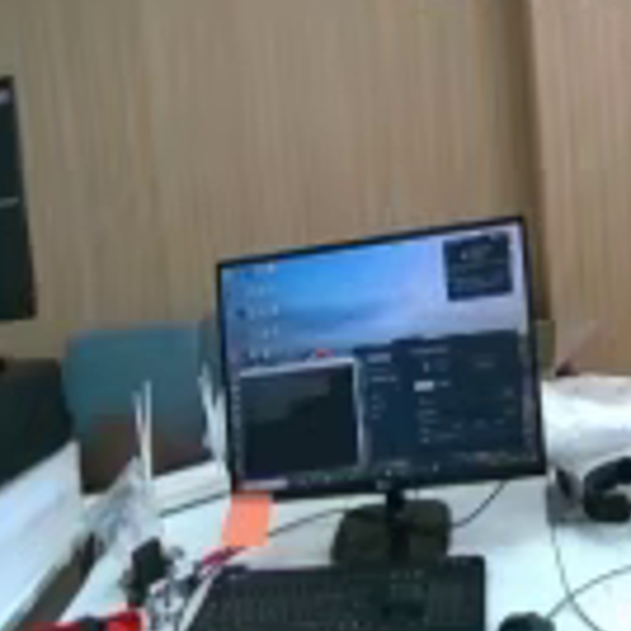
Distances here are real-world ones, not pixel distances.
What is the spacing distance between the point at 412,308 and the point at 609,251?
1.762m

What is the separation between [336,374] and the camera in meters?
1.136

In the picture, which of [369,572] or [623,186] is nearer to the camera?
[369,572]

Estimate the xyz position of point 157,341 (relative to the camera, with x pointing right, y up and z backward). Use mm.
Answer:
(-615, -71, -2668)

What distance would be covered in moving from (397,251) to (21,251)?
0.666 m

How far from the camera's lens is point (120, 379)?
8.868 ft

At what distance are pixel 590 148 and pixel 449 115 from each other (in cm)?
60.0

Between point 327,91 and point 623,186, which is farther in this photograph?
point 327,91

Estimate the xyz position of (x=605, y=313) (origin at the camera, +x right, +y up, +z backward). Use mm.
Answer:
(1192, 4, -2544)

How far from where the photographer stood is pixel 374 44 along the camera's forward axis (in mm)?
2709

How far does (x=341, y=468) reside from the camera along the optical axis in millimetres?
1137

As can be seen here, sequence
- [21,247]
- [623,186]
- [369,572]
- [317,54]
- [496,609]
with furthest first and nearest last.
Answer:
1. [317,54]
2. [623,186]
3. [21,247]
4. [369,572]
5. [496,609]

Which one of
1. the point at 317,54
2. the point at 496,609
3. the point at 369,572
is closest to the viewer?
the point at 496,609

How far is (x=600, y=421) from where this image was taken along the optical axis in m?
1.099

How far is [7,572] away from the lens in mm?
1240

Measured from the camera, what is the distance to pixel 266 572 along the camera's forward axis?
3.669 feet

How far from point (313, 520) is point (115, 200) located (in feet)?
6.555

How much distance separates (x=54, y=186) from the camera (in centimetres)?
295.6

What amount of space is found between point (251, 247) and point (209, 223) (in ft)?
0.659

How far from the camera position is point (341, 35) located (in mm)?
2722

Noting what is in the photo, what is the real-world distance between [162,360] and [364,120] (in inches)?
43.97

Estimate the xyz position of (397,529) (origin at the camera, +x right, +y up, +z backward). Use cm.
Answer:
(14.7, -28.3, -115.3)
